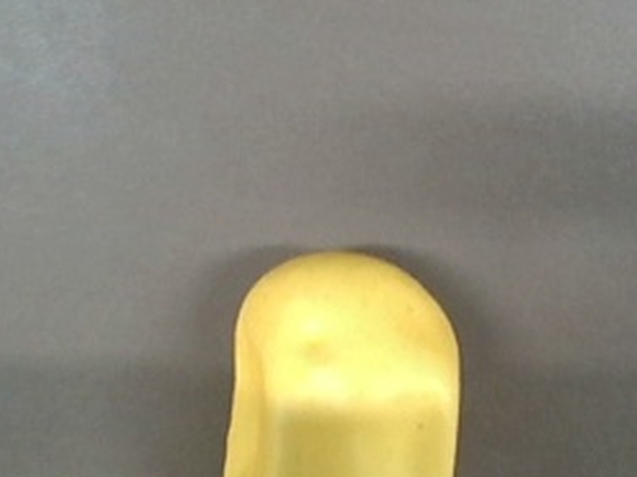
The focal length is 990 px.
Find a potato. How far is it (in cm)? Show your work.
Location: (342, 440)
Endpoints: (228, 440), (457, 454)
Size in pixels = √((457 - 228)² + (454 - 440)²) = 229 px
Physical size ≈ 5.1 cm
Distance = focal length · physical size / size in pixels = 990 · 5.1 / 229 = 22.0 cm
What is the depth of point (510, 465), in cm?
26.1
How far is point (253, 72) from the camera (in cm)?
24.9
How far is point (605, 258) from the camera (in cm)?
25.9
